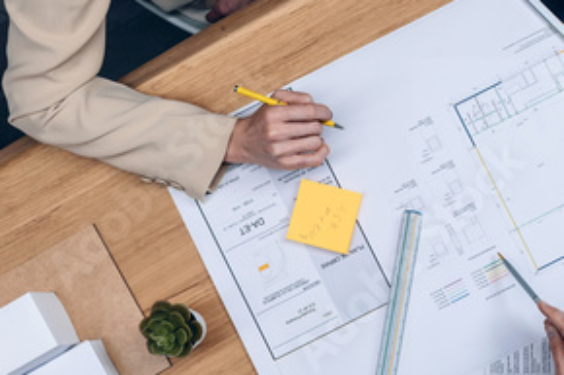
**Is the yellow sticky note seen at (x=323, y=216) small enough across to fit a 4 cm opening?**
No

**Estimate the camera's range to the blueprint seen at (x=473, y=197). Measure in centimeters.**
134.1 cm

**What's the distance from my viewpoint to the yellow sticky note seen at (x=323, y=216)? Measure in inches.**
52.9 in

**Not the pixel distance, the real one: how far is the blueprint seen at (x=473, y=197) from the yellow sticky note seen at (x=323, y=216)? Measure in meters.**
0.183 m

